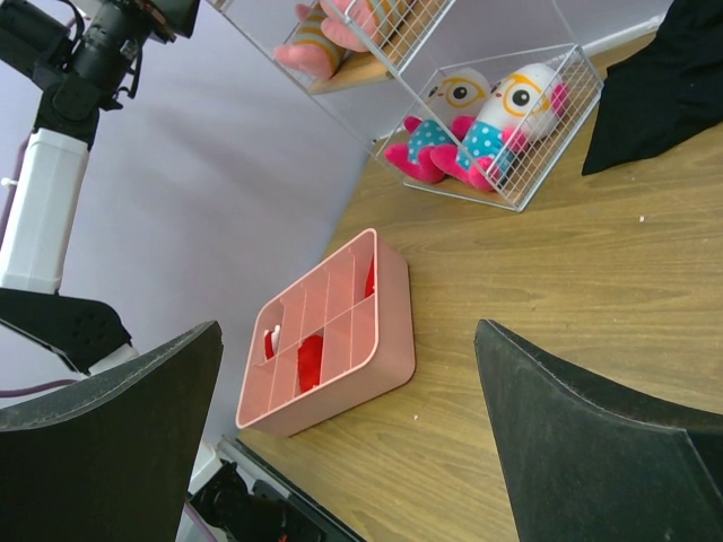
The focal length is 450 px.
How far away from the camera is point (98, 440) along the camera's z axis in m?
0.081

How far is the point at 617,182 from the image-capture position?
19.32 inches

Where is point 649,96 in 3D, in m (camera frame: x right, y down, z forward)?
(0.327, -0.204, 0.504)

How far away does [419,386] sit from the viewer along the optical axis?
556 mm

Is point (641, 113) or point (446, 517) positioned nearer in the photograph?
point (446, 517)

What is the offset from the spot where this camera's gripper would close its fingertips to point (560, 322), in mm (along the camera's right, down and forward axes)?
(209, 31, 308)

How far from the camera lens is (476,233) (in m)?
0.621

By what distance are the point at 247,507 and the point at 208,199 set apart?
54.8cm

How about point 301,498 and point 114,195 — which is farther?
point 114,195

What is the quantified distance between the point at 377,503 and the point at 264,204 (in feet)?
2.021

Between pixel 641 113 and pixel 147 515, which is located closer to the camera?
pixel 147 515

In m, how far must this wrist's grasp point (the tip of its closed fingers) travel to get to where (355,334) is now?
0.455

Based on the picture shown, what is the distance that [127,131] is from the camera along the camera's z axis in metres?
0.765

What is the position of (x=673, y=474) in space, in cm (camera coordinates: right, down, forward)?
(3.8, 2.5, 5.4)

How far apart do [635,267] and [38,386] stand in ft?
2.610

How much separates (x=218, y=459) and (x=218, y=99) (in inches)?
25.85

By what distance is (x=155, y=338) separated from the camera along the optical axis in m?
0.791

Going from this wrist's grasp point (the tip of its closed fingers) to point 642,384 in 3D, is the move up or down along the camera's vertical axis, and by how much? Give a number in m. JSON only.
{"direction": "down", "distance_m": 0.075}

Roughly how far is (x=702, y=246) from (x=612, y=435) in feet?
1.381

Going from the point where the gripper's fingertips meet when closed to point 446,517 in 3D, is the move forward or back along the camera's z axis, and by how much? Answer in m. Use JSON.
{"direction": "forward", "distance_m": 0.292}

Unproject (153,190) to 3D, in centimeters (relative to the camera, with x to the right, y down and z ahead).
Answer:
(-37.9, -14.9, 79.0)

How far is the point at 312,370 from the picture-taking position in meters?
0.621

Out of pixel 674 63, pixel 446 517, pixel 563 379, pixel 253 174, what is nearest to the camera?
pixel 563 379

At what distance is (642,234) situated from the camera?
43.8cm

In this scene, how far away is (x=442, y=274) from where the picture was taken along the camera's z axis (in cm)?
63.0

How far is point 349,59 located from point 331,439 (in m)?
0.524

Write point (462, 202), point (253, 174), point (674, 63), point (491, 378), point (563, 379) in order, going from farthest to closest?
point (253, 174), point (462, 202), point (674, 63), point (491, 378), point (563, 379)
